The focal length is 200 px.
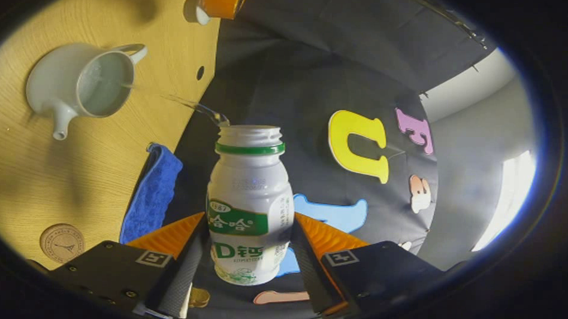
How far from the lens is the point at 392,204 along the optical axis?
62.7 centimetres

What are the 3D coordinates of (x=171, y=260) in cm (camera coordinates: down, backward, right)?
(5.3, -6.7, -4.9)

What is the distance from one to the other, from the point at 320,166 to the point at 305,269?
48.1 centimetres

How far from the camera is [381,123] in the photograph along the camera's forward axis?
26.76 inches

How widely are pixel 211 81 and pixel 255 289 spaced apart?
2.349 ft

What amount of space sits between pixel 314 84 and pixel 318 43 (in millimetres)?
215

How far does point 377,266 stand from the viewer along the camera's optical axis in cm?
7.2

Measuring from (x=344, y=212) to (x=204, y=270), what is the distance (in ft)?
1.382

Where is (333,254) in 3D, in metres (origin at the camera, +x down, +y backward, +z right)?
(0.053, -0.086, 0.027)

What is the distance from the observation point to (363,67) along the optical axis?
0.699 metres

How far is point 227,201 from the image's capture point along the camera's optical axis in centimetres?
10.8

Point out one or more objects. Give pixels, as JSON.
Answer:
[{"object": "water bottle", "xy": [250, 207]}]

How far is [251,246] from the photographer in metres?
0.115

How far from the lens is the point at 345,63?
0.677 metres

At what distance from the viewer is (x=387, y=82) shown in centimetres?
73.0

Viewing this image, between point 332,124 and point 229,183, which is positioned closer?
point 229,183

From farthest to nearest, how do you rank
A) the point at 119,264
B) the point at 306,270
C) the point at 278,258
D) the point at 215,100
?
the point at 215,100 > the point at 278,258 > the point at 306,270 > the point at 119,264

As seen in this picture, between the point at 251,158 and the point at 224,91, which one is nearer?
the point at 251,158
